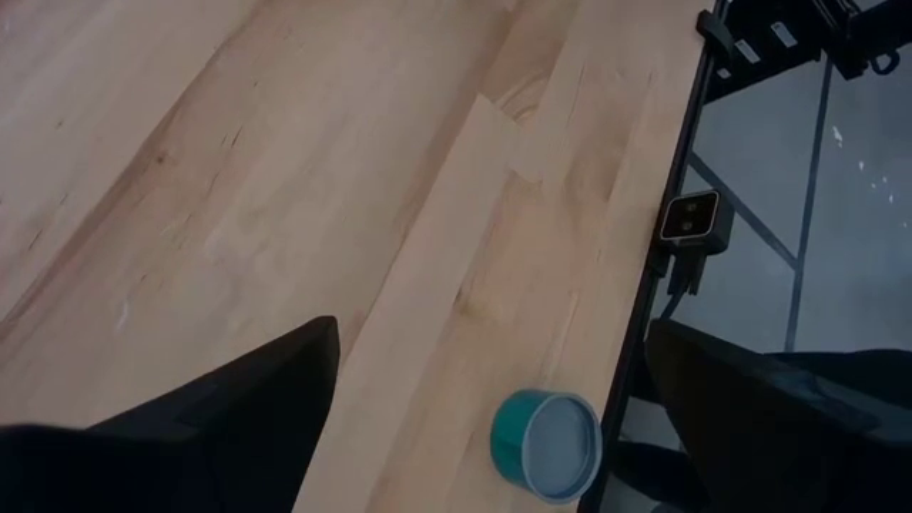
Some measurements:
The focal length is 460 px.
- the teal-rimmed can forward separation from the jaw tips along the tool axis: 13.4 centimeters
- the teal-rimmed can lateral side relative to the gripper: right
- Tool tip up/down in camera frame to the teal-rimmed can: down
